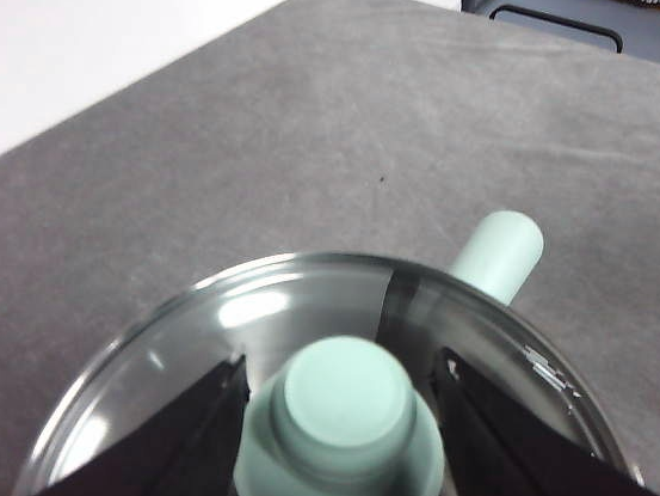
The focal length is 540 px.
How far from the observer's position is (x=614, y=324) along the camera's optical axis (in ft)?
1.178

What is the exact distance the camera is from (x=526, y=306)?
368 mm

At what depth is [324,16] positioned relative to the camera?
26.76 inches

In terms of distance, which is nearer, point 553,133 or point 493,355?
point 493,355

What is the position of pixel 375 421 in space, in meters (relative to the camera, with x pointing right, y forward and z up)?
(0.009, 0.111, -0.035)

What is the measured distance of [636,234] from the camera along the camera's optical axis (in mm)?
419

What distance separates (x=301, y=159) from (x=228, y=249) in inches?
4.76

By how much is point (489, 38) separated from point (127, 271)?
0.509 m

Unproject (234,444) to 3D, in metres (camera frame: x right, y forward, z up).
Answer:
(-0.019, 0.111, -0.040)

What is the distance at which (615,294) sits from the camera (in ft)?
1.239

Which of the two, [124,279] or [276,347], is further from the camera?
[124,279]

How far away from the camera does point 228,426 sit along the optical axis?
10.7 cm

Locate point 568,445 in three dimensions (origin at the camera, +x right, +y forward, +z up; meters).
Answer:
(0.035, 0.080, -0.029)

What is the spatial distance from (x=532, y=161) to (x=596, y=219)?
0.266 feet

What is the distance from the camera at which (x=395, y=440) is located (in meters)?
0.111

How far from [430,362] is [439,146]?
0.338 metres

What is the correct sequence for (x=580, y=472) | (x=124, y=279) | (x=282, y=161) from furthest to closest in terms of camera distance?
(x=282, y=161)
(x=124, y=279)
(x=580, y=472)

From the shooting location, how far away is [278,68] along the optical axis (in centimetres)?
58.4

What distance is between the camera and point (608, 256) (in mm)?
403

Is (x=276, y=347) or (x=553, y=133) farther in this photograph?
(x=553, y=133)

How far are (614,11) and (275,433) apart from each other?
3.224 metres

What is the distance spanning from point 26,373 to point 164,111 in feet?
0.925

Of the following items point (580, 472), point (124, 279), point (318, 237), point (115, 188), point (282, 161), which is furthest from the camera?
point (282, 161)
